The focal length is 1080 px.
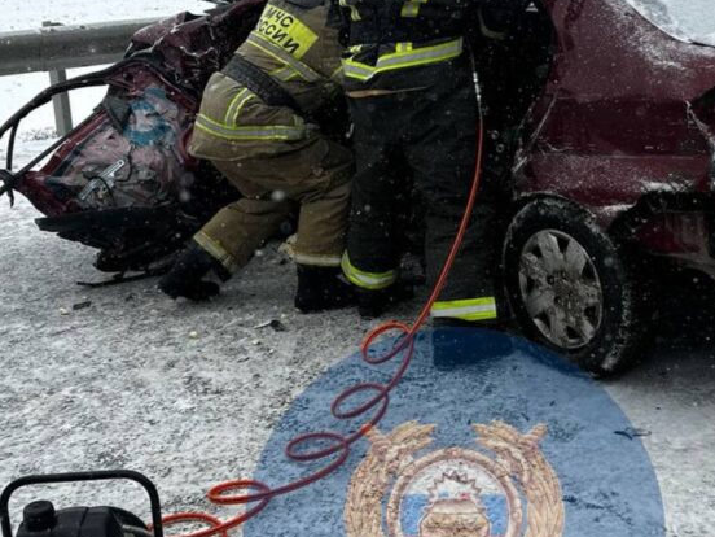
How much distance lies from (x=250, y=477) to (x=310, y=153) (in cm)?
158

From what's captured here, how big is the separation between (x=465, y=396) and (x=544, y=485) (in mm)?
639

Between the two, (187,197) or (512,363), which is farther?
(187,197)

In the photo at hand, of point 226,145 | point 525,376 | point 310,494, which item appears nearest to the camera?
point 310,494

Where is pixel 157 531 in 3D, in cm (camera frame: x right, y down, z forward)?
(-44, 58, 244)

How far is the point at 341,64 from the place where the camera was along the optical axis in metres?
4.26

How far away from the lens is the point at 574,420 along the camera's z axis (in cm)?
340

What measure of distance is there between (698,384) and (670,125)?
96 centimetres

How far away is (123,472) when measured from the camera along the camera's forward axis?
2367 mm

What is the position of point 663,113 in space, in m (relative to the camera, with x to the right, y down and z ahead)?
(0.91, -0.46, 3.15)

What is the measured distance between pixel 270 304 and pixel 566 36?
190cm

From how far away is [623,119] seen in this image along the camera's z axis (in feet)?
10.8

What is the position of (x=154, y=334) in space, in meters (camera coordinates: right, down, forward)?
(-0.83, 0.27, 4.56)

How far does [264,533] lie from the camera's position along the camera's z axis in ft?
9.84

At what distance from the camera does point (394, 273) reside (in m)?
4.36

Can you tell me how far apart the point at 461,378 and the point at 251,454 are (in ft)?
2.65

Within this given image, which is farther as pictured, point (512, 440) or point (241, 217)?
point (241, 217)

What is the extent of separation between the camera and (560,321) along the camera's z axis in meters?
3.68

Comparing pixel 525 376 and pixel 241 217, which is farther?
pixel 241 217

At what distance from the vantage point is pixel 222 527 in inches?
116

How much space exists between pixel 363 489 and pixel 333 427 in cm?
45

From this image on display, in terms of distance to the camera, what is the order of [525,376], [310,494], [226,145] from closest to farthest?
[310,494], [525,376], [226,145]

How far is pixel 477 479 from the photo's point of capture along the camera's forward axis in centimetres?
318
